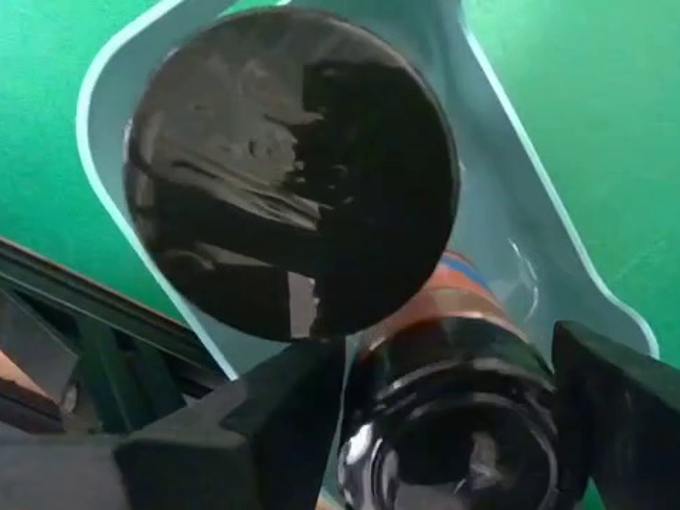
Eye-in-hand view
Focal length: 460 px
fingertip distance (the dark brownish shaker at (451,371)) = 3.3 centimeters
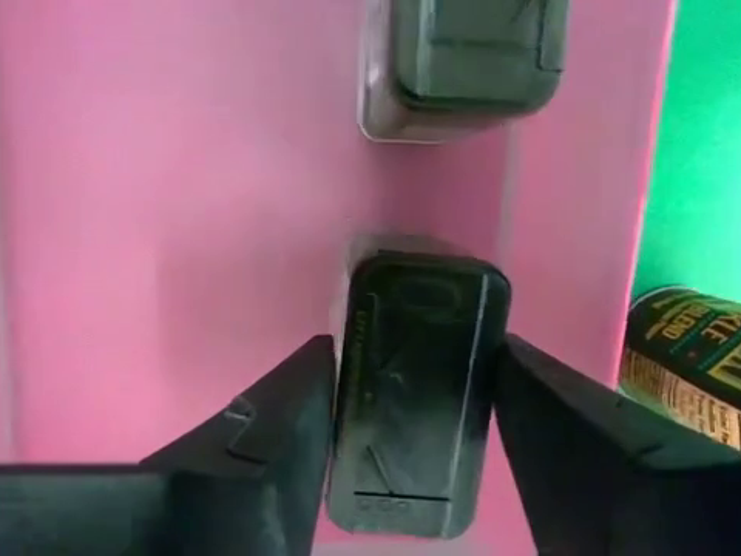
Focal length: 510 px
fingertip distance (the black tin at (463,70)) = 5.8 centimeters
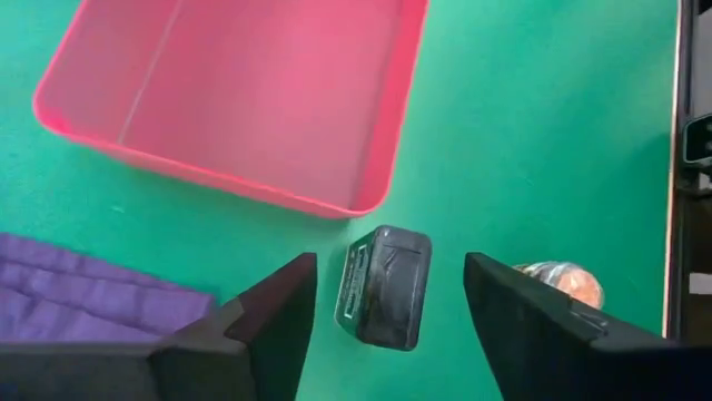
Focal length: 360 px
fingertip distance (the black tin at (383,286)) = 7.1 centimeters
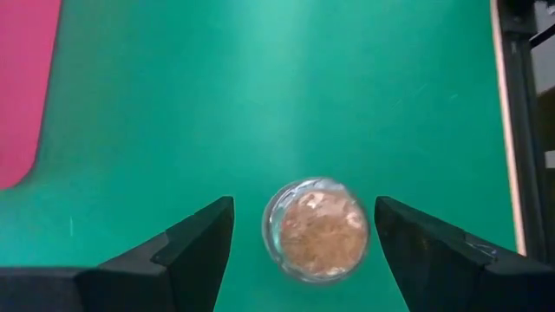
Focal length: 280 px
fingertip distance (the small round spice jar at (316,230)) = 1.5 centimeters
